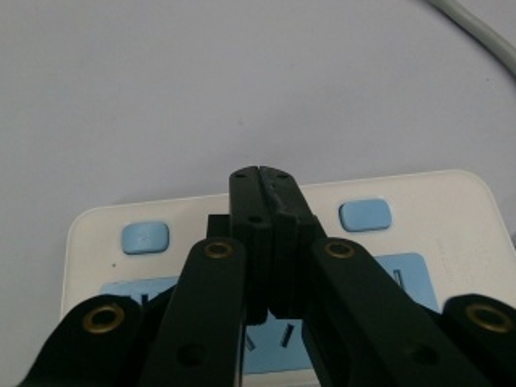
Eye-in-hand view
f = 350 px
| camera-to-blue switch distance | 134 mm |
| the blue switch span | 18 mm |
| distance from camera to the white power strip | 128 mm |
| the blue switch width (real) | 12 mm |
